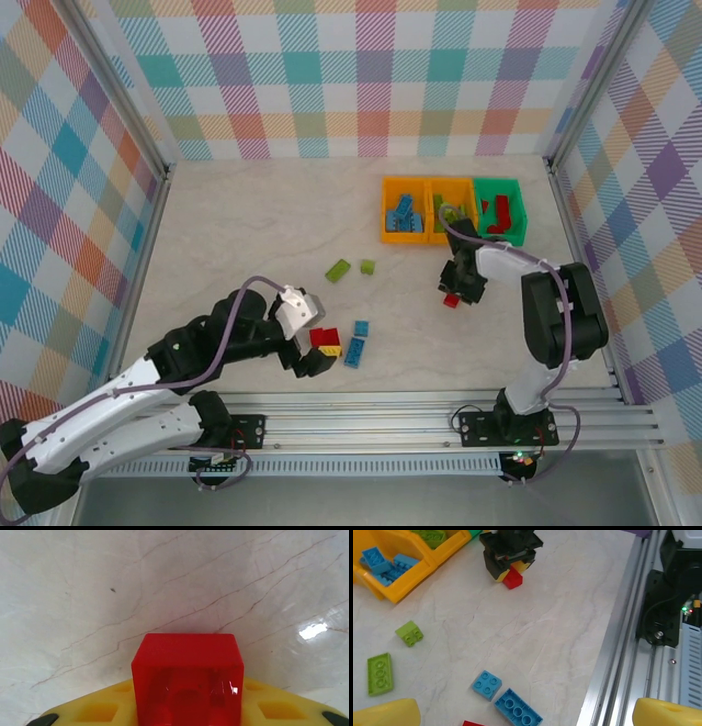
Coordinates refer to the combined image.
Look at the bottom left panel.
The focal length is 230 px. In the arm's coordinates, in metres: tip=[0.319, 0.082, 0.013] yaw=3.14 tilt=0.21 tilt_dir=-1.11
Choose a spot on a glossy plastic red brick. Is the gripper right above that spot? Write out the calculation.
Glossy plastic red brick: at (187, 677)
Where the gripper would land: (188, 688)
Error right in the image ≈ 0.002 m
Error up in the image ≈ 0.020 m
Image right, in the arm's axes = (cos(yaw), sin(yaw)) = (cos(3.14), sin(3.14)) = (-1.000, 0.002)
Image up, in the arm's axes = (-sin(yaw), cos(yaw)) = (-0.002, -1.000)
Move = error right * image right + error up * image up = 0.002 * (-1.000, 0.002) + 0.020 * (-0.002, -1.000) = (-0.002, -0.020) m
Goal = tip + move = (0.319, 0.082) + (-0.002, -0.020) = (0.317, 0.062) m
Length of the move = sqrt((-0.002)^2 + (-0.020)^2) = 0.02010 m
Lined up (within 0.02 m)? 0.02010 >= 0.02, so no
